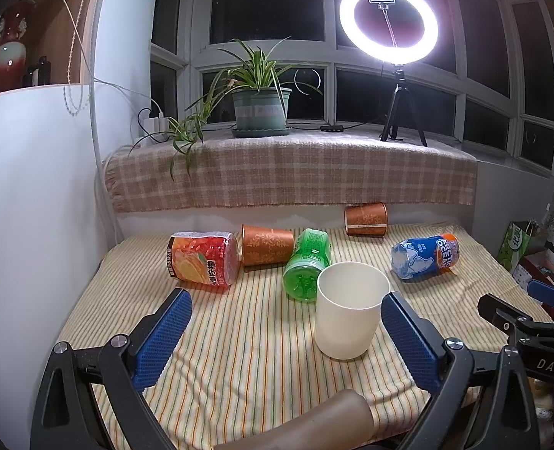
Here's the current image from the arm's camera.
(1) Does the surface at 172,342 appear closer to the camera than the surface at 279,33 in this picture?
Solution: Yes.
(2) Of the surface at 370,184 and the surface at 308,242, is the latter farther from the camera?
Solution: No.
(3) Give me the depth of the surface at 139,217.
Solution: 19.7 inches.
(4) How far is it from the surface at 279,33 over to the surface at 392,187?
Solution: 40.3 inches.
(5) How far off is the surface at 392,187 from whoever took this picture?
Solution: 18.8 inches.
